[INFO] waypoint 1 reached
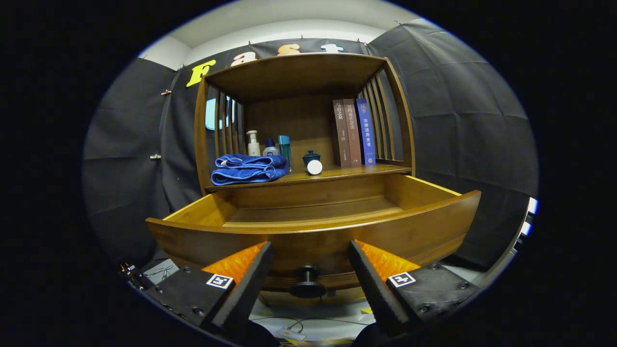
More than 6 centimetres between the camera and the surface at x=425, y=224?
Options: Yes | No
Yes
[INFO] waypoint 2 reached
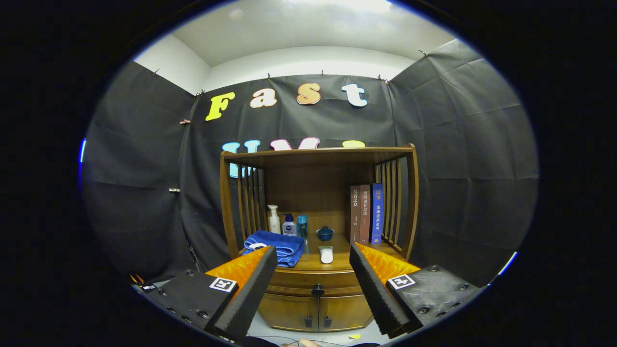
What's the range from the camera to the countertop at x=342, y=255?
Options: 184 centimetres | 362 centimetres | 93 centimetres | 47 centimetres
47 centimetres
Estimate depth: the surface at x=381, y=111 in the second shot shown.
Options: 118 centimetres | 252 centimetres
118 centimetres
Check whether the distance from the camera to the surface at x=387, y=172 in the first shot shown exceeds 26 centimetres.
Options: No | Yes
Yes
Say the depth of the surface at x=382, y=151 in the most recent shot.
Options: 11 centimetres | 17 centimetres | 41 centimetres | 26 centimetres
41 centimetres
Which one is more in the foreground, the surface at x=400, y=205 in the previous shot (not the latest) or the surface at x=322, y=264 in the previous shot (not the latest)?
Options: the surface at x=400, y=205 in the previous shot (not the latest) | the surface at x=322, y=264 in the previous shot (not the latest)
the surface at x=322, y=264 in the previous shot (not the latest)
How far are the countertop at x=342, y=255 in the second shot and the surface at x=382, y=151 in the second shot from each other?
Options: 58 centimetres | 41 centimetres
41 centimetres
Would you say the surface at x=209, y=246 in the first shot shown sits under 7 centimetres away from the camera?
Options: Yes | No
No
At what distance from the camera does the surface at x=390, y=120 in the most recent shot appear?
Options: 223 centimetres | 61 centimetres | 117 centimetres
117 centimetres
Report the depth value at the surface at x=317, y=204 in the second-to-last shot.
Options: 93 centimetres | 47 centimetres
47 centimetres
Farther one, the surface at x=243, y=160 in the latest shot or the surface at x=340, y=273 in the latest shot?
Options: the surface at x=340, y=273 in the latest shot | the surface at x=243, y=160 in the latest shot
the surface at x=243, y=160 in the latest shot
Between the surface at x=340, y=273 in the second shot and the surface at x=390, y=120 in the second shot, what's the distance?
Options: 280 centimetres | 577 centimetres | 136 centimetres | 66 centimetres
136 centimetres
